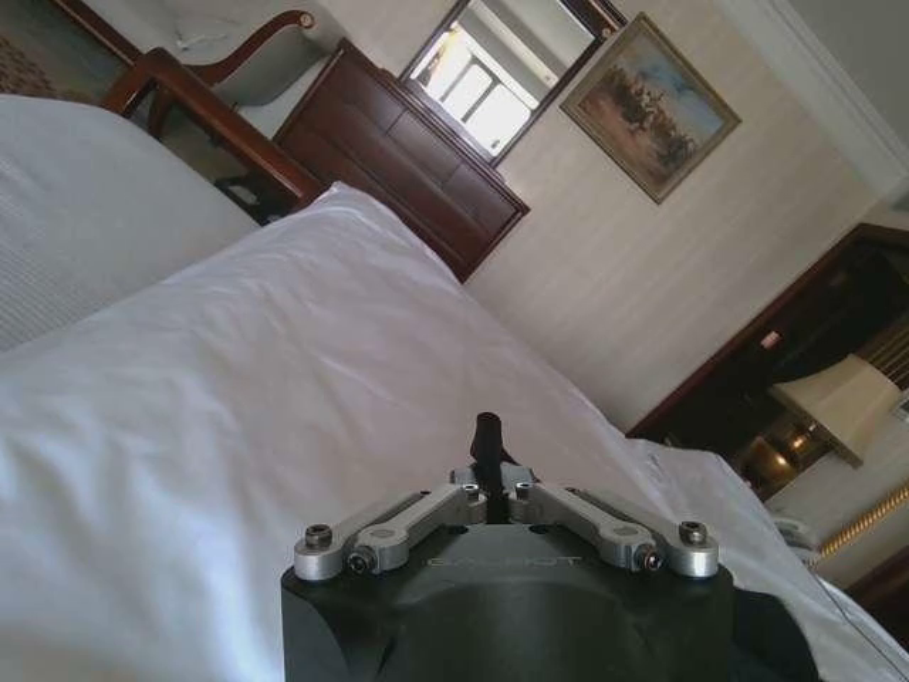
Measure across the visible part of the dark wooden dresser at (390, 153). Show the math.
True span ≈ 112.2 cm
Edges: (308, 90), (501, 238)
Apparent span = √((501 - 308)² + (238 - 90)²) = 243 px
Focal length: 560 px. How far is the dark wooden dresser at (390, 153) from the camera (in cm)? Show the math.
Depth = focal length · true span / apparent span = 560 · 112.2 / 243 = 258.6 cm
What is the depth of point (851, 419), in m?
2.100
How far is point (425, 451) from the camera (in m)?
0.557
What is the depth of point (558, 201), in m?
3.162
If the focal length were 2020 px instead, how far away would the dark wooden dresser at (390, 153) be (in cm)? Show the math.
Depth = focal length · true span / apparent span = 2020 · 112.2 / 243 = 932.7 cm
